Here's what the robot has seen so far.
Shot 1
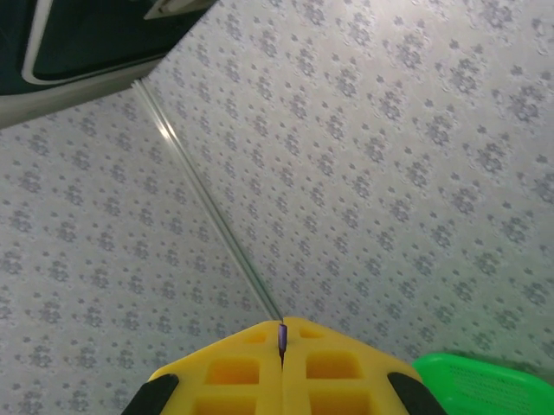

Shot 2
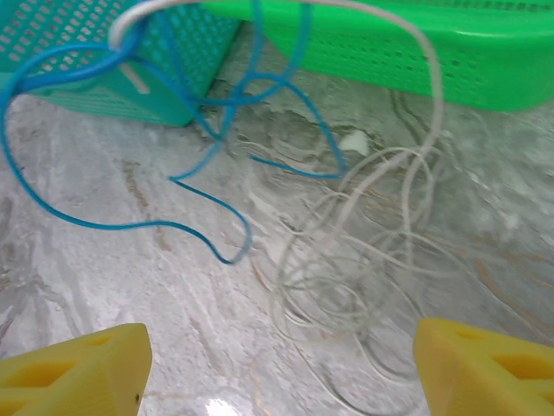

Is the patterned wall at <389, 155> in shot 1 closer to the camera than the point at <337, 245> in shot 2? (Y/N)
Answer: N
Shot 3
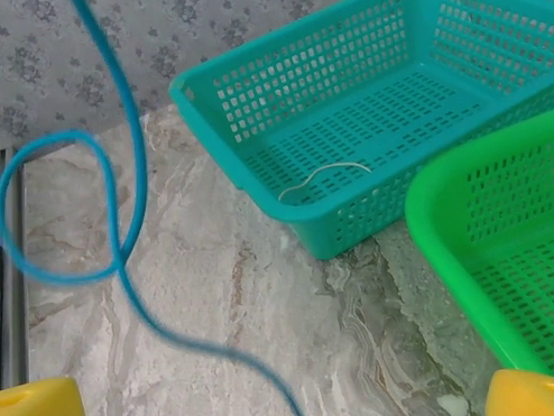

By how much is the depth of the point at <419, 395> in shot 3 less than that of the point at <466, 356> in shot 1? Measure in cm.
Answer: 43.6 cm
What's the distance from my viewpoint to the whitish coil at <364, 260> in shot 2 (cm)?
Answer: ~20.4 cm
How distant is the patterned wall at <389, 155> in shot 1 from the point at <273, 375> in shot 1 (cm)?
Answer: ~59.3 cm
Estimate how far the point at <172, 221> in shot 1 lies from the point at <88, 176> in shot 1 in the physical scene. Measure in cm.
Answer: ~23.7 cm
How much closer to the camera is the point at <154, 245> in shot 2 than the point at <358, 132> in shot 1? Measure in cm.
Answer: 34.2 cm
